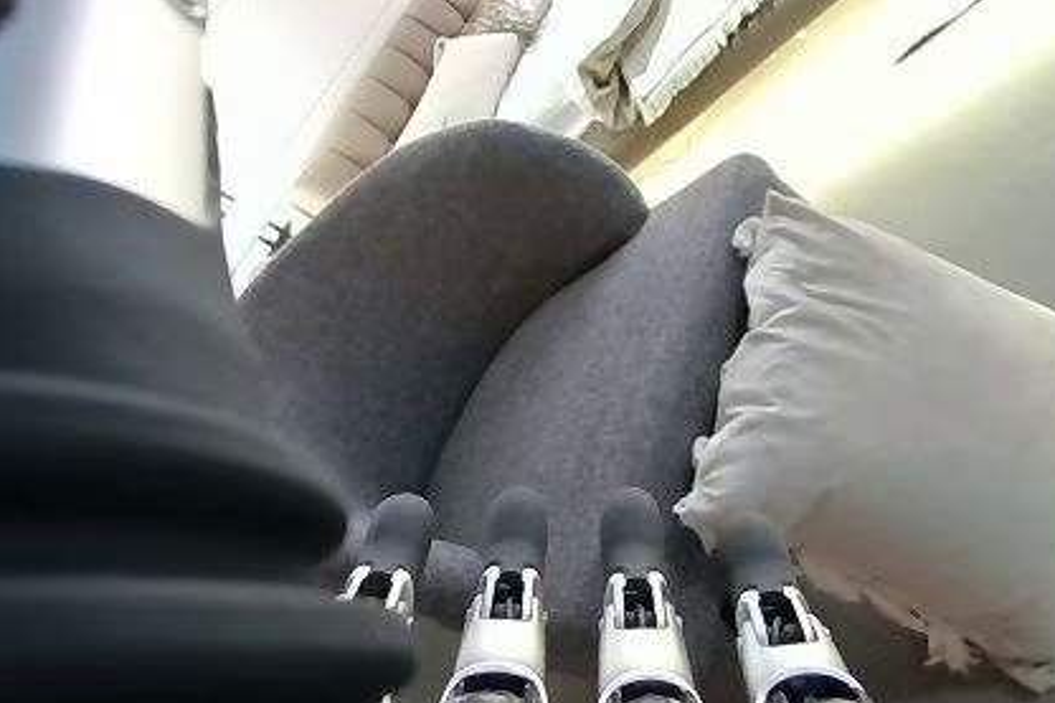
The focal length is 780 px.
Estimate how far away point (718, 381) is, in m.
0.797
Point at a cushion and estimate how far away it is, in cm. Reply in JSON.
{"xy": [899, 407], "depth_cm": 68.5}
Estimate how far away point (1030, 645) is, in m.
0.696
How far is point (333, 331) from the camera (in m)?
1.222
